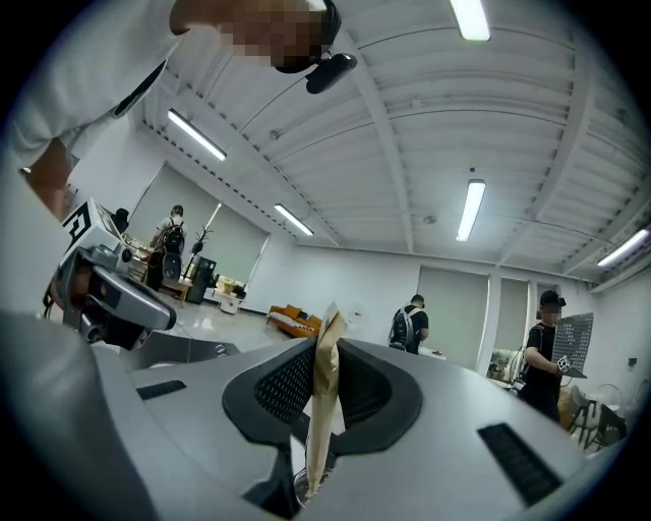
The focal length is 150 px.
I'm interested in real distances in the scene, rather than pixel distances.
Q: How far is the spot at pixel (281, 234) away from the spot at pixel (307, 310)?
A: 261.0 centimetres
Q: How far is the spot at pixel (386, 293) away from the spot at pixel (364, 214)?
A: 191.0 centimetres
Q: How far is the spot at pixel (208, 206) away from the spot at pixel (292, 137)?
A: 298.0 centimetres
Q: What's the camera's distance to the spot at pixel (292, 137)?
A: 174.5 centimetres
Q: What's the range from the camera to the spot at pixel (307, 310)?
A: 429.8 centimetres
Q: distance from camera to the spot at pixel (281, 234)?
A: 497.5 centimetres
